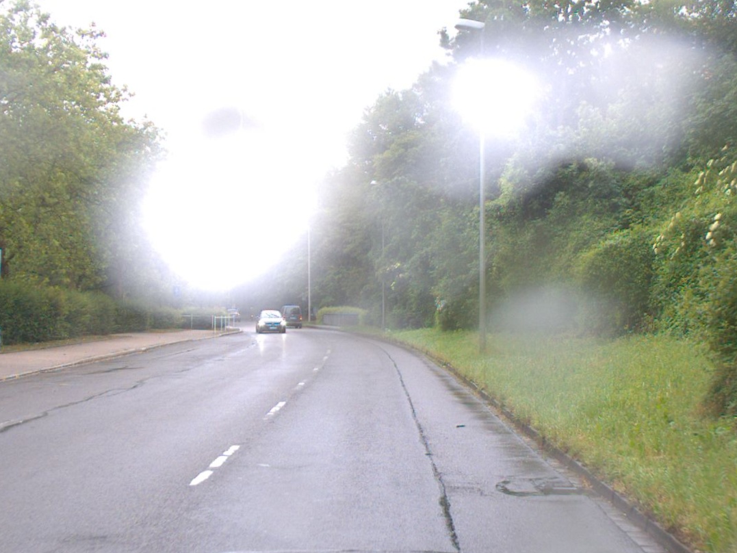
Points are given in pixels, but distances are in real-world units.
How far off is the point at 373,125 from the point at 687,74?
2718 centimetres

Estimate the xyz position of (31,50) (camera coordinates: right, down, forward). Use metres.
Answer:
(-10.78, -6.89, 36.01)

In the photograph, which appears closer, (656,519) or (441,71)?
(656,519)

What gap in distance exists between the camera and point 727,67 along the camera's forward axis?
134 ft

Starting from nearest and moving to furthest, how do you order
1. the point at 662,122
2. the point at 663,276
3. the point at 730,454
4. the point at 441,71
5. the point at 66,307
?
1. the point at 730,454
2. the point at 663,276
3. the point at 662,122
4. the point at 66,307
5. the point at 441,71

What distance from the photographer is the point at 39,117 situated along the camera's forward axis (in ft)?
123

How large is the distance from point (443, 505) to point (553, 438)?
399 cm

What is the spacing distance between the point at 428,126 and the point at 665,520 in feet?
197

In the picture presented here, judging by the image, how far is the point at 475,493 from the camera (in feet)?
30.6

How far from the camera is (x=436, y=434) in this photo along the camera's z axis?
14051mm

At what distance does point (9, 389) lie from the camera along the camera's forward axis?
77.1 feet

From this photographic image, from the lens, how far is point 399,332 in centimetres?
5775

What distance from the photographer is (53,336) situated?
4801cm

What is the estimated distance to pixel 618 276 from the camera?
2837 cm

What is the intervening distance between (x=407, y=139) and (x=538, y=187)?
22.2 meters

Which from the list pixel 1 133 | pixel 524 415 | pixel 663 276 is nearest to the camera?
pixel 524 415

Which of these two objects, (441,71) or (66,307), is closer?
(66,307)

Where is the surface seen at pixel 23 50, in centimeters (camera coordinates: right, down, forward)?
(-1103, -691, 3601)

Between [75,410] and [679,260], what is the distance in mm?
15178

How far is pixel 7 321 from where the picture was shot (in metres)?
42.6

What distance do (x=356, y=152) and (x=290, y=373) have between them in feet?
148

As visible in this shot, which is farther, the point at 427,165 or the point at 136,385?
the point at 427,165

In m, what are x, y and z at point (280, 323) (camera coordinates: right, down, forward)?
(-5.80, 2.96, 73.74)
